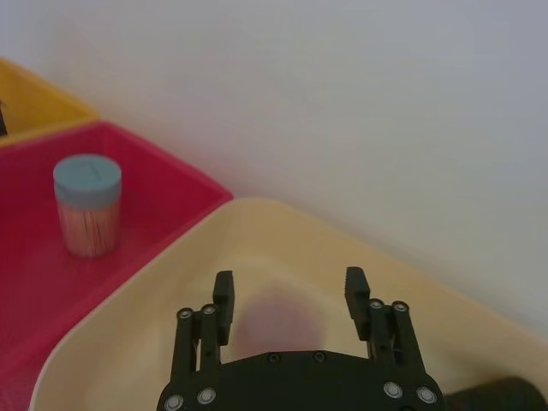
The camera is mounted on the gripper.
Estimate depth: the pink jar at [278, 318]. 0.306 meters.
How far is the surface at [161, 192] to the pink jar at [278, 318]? 0.185 meters.
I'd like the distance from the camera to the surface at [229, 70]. 0.324 meters.
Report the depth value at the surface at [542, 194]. 0.254 meters.
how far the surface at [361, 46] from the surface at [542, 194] 0.179 meters.
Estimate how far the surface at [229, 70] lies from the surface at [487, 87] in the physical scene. 0.217 meters.
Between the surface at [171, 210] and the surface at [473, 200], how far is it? 0.295 meters.
